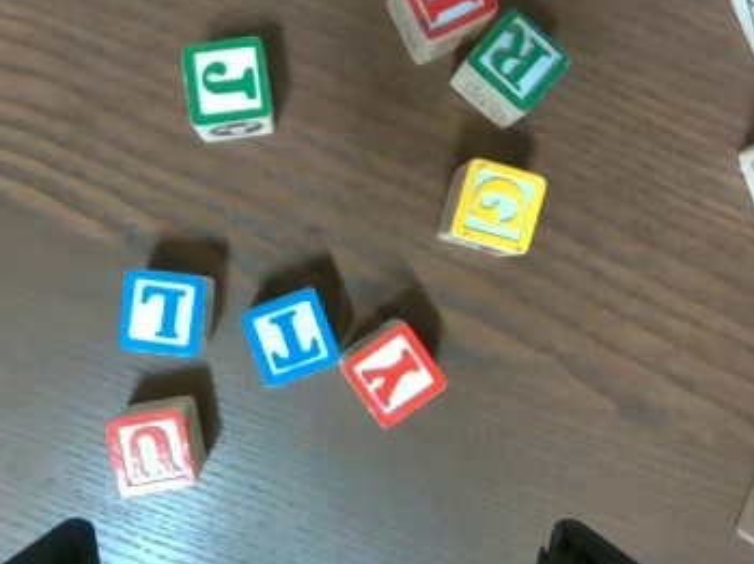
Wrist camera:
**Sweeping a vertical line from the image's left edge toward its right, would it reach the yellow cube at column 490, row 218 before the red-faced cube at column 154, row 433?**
No

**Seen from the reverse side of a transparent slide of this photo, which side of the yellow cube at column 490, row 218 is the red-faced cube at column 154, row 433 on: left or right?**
Right

